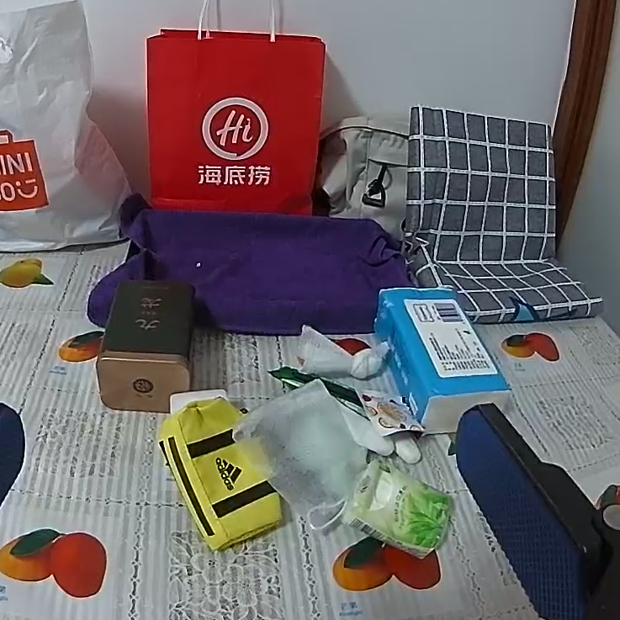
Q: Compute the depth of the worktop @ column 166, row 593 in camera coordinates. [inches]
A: Maybe 11.8 in.
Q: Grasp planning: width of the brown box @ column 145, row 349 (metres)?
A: Close to 0.077 m.
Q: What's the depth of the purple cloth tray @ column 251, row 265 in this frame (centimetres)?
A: I'd estimate 66.0 cm.
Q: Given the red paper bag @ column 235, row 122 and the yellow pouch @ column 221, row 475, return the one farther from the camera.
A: The red paper bag, it's more distant.
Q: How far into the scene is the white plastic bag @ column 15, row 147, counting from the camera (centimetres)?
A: Somewhere near 55.4 cm.
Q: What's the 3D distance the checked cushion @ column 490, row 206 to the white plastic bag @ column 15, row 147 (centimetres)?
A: ~63.3 cm
